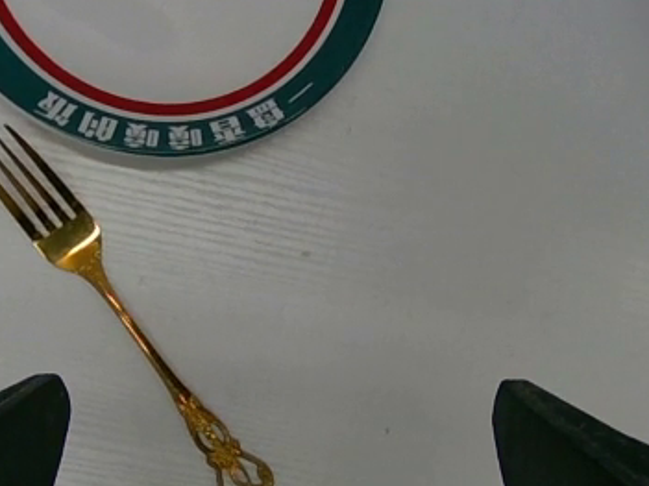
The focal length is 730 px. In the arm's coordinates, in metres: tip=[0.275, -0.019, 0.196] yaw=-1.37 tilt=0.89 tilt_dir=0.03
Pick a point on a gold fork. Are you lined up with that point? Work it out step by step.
Gold fork: at (65, 233)
Going straight down, the gripper lands at: (213, 343)
Error right in the picture ~ -0.065 m
Error up in the picture ~ 0.049 m
Picture right, in the arm's axes = (cos(yaw), sin(yaw)) = (cos(-1.37), sin(-1.37)) = (0.199, -0.980)
Picture up, in the arm's axes = (-sin(yaw), cos(yaw)) = (0.980, 0.199)
Move = error right * picture right + error up * picture up = -0.065 * (0.199, -0.980) + 0.049 * (0.980, 0.199) = (0.035, 0.073) m
New position = tip + move = (0.275, -0.019) + (0.035, 0.073) = (0.310, 0.054) m
Length of the move = sqrt(0.035**2 + 0.073**2) = 0.081 m
Lined up (within 0.02 m)? 0.081 >= 0.02, so no
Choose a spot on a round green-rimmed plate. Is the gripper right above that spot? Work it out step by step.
Round green-rimmed plate: at (159, 2)
Going straight down, the gripper lands at: (213, 343)
Error right in the picture ~ -0.024 m
Error up in the picture ~ 0.151 m
Picture right, in the arm's axes = (cos(yaw), sin(yaw)) = (cos(-1.37), sin(-1.37)) = (0.199, -0.980)
Picture up, in the arm's axes = (-sin(yaw), cos(yaw)) = (0.980, 0.199)
Move = error right * picture right + error up * picture up = -0.024 * (0.199, -0.980) + 0.151 * (0.980, 0.199) = (0.143, 0.054) m
New position = tip + move = (0.275, -0.019) + (0.143, 0.054) = (0.418, 0.035) m
Length of the move = sqrt(0.143**2 + 0.054**2) = 0.153 m
Lined up (within 0.02 m)? 0.153 >= 0.02, so no
